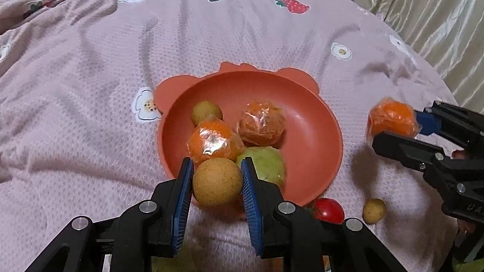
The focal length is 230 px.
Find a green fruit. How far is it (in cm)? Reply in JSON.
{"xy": [267, 159], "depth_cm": 14.4}
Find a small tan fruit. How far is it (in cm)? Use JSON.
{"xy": [202, 109], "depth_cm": 18.3}
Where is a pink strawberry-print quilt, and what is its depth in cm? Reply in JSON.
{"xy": [42, 116], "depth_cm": 15.3}
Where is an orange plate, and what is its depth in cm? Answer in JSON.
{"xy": [310, 146], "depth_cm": 19.1}
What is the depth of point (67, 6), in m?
0.261
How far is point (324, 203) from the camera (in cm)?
14.6
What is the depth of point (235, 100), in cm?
20.7
